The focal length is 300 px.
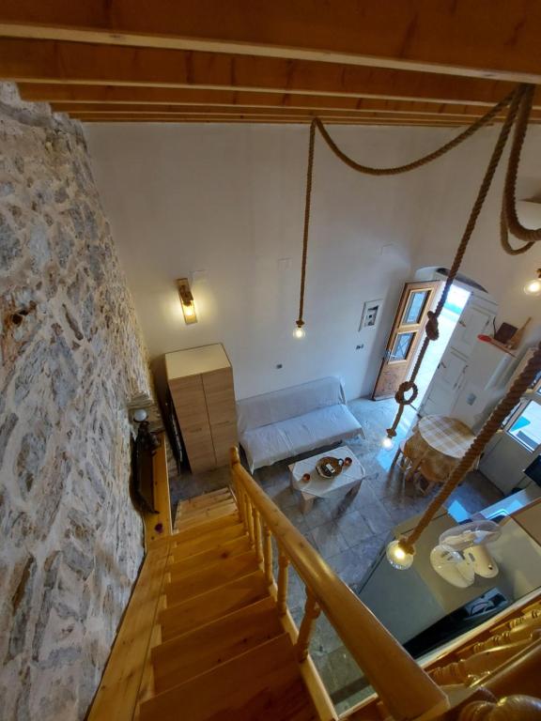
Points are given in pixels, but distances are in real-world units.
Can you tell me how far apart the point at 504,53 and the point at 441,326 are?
6.87m

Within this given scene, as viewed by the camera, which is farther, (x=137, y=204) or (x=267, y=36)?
(x=137, y=204)

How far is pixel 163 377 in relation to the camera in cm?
407

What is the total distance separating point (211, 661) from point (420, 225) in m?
4.79

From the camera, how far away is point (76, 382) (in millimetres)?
1349

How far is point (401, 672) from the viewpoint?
23.3 inches

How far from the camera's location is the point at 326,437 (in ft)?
14.9

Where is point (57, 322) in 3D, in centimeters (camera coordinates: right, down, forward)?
(-89, -16, 125)

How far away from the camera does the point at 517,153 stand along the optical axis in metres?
0.80

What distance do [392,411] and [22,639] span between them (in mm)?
5487

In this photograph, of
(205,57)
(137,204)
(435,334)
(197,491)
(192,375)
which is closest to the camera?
(205,57)

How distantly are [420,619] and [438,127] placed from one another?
4.74 m

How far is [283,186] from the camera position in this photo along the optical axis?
323 cm

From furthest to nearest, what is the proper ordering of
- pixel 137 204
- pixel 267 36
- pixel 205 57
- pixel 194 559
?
pixel 137 204 → pixel 194 559 → pixel 205 57 → pixel 267 36

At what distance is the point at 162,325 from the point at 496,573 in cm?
384

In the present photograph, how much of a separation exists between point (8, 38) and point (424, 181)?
4.06 metres

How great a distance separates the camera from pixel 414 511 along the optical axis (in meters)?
4.00

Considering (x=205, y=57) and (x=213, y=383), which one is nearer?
(x=205, y=57)

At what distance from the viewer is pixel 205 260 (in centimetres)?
337

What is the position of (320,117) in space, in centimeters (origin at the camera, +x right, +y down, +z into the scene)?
(42, -201, 248)

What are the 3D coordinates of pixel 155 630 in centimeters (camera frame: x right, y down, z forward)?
(-58, 136, 151)

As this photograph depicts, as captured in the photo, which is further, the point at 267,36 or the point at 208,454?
the point at 208,454

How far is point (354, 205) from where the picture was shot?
11.9 feet
